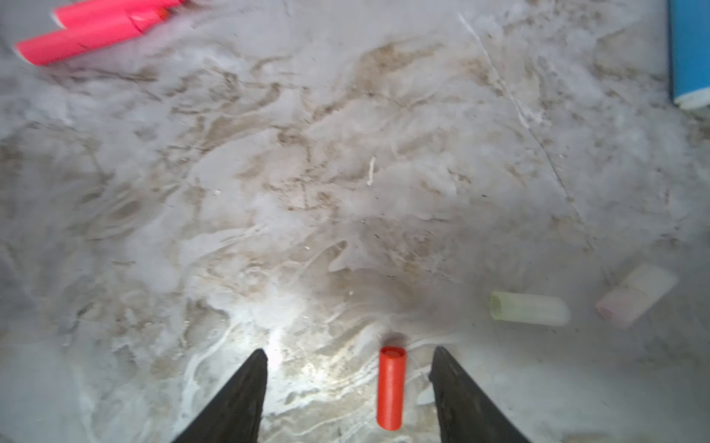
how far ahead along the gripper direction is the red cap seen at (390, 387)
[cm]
Around 2.5 cm

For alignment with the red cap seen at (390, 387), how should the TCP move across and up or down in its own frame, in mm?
Right: 23 mm, then down: 56 mm

